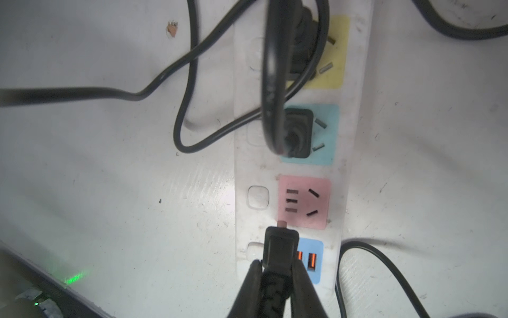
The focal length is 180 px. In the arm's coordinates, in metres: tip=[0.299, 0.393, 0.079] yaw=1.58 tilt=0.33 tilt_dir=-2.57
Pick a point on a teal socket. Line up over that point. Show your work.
Teal socket: pixel (328, 136)
Spot straight below the gripper: (271, 267)
Offset right in the picture: about 0.030 m
Offset up in the picture: about 0.063 m
Picture right, in the arm's axes = (cos(yaw), sin(yaw)) = (cos(1.58), sin(1.58)) = (-0.009, 1.000)
Picture up, in the arm's axes = (-sin(yaw), cos(yaw)) = (-1.000, -0.009)
Move = offset right * picture right + offset up * picture up = 0.030 * (-0.009, 1.000) + 0.063 * (-1.000, -0.009) = (-0.063, 0.029) m
Goal = tip + move = (0.299, 0.393) + (-0.063, 0.029) = (0.236, 0.422) m
Length of the move = sqrt((-0.063)^2 + 0.029^2) = 0.069 m
Lined up already (within 0.02 m)? 0.069 >= 0.02, so no
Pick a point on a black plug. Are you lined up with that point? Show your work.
Black plug: pixel (280, 244)
Spot straight below the gripper: (271, 267)
Offset right in the picture: about 0.004 m
Offset up in the picture: about 0.011 m
Picture right, in the arm's axes = (cos(yaw), sin(yaw)) = (cos(1.58), sin(1.58)) = (-0.009, 1.000)
Picture up, in the arm's axes = (-sin(yaw), cos(yaw)) = (-1.000, -0.009)
Move = offset right * picture right + offset up * picture up = 0.004 * (-0.009, 1.000) + 0.011 * (-1.000, -0.009) = (-0.011, 0.004) m
Goal = tip + move = (0.299, 0.393) + (-0.011, 0.004) = (0.288, 0.397) m
Length of the move = sqrt((-0.011)^2 + 0.004^2) = 0.012 m
Lined up (within 0.02 m)? 0.012 < 0.02, so yes
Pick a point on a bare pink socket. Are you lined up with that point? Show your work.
Bare pink socket: pixel (303, 202)
Spot straight below the gripper: (271, 267)
Offset right in the picture: about 0.017 m
Offset up in the picture: about 0.020 m
Picture right, in the arm's axes = (cos(yaw), sin(yaw)) = (cos(1.58), sin(1.58)) = (-0.009, 1.000)
Picture up, in the arm's axes = (-sin(yaw), cos(yaw)) = (-1.000, -0.009)
Move = offset right * picture right + offset up * picture up = 0.017 * (-0.009, 1.000) + 0.020 * (-1.000, -0.009) = (-0.020, 0.017) m
Goal = tip + move = (0.299, 0.393) + (-0.020, 0.017) = (0.279, 0.410) m
Length of the move = sqrt((-0.020)^2 + 0.017^2) = 0.026 m
Lined up (within 0.02 m)? 0.026 >= 0.02, so no
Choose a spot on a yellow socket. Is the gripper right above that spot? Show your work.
Yellow socket: pixel (338, 58)
Spot straight below the gripper: (271, 267)
Offset right in the picture: about 0.032 m
Offset up in the picture: about 0.104 m
Picture right, in the arm's axes = (cos(yaw), sin(yaw)) = (cos(1.58), sin(1.58)) = (-0.009, 1.000)
Picture up, in the arm's axes = (-sin(yaw), cos(yaw)) = (-1.000, -0.009)
Move = offset right * picture right + offset up * picture up = 0.032 * (-0.009, 1.000) + 0.104 * (-1.000, -0.009) = (-0.104, 0.031) m
Goal = tip + move = (0.299, 0.393) + (-0.104, 0.031) = (0.195, 0.424) m
Length of the move = sqrt((-0.104)^2 + 0.031^2) = 0.109 m
Lined up (within 0.02 m)? 0.109 >= 0.02, so no
